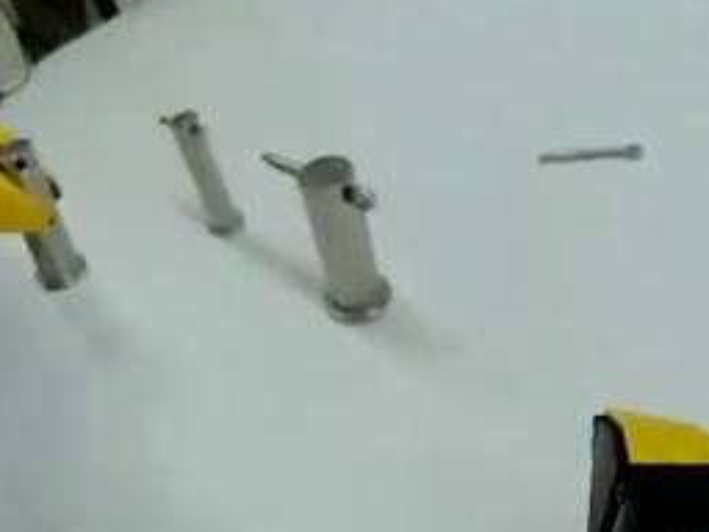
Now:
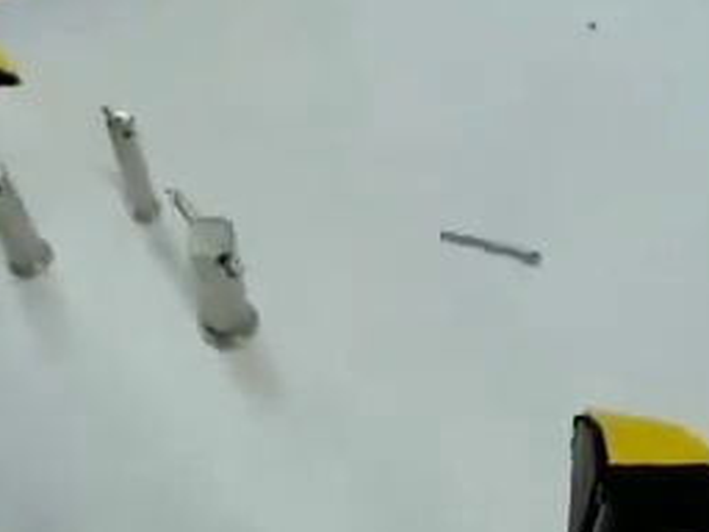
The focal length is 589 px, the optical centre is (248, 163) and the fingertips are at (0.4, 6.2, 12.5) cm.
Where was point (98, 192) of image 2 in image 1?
[169, 223]
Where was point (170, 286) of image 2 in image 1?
[277, 282]
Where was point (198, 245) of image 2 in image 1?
[313, 192]
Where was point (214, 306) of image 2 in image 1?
[341, 276]
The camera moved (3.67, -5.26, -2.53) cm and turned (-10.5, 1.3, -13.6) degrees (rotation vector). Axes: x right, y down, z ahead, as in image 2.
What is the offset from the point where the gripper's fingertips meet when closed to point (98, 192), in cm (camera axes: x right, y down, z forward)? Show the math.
Same point in image 1: (169, 223)
Lens distortion: small
Without the rotation = (169, 223) rotated by (10.5, -1.3, 13.6) degrees = (156, 94)
Shift in y = 94 - 192 = -98 px
Pixels from centre = 94 - 163 = -69 px
Depth = (focal length × move down - pixels from centre × move ahead) / shift = (589 × (-5.26) - (-69) × (-2.53)) / (-98) = (-3098.14 - 174.57) / (-98) = -3272.71 / (-98) = 33.4 cm
Right of the camera ≈ -8.7 cm
Down from the camera ≈ 1.7 cm
From the fingertips = (right, down, depth) - fingertips = (-8.7, 1.7, 33.4) - (0.4, 6.2, 12.5) = (-9.1, -4.5, 20.9) cm
Between the fingers? no
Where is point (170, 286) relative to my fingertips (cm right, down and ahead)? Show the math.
Same point in image 1: (277, 282)
Lens distortion: small
Without the rotation = (277, 282) rotated by (10.5, -1.3, 13.6) degrees = (248, 175)
Shift in y = 175 - 286 = -111 px
Pixels from centre = 175 - 163 = 12 px
Depth = (focal length × move down - pixels from centre × move ahead) / shift = (589 × (-5.26) - 12 × (-2.53)) / (-111) = (-3098.14 - (-30.36)) / (-111) = -3067.78 / (-111) = 27.6 cm
Right of the camera ≈ -3.7 cm
Down from the camera ≈ 6.0 cm
From the fingertips = (right, down, depth) - fingertips = (-3.7, 6.0, 27.6) - (0.4, 6.2, 12.5) = (-4.1, -0.2, 15.1) cm
Between the fingers? no
